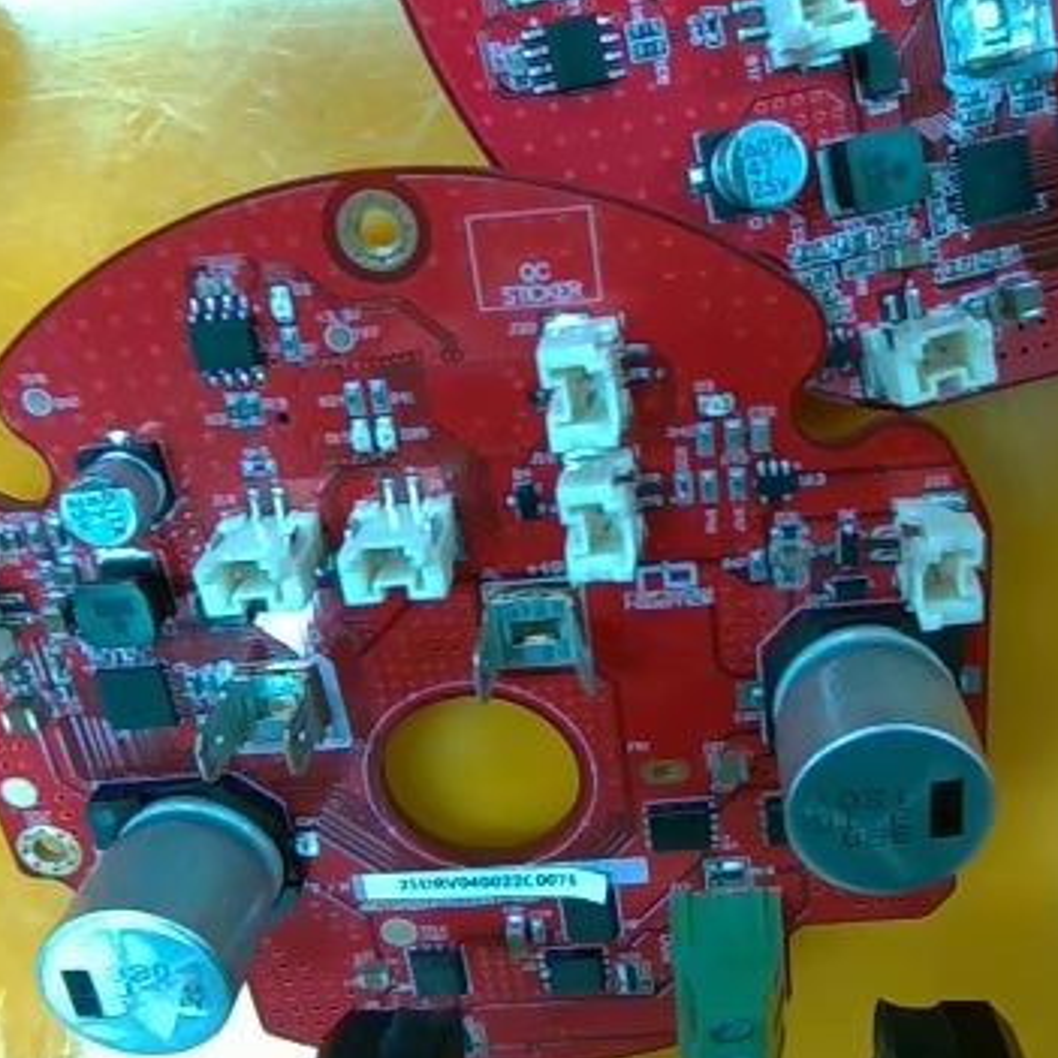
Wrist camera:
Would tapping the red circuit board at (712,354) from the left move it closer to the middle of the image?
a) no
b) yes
a)
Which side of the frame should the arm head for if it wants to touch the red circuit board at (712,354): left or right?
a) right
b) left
a)
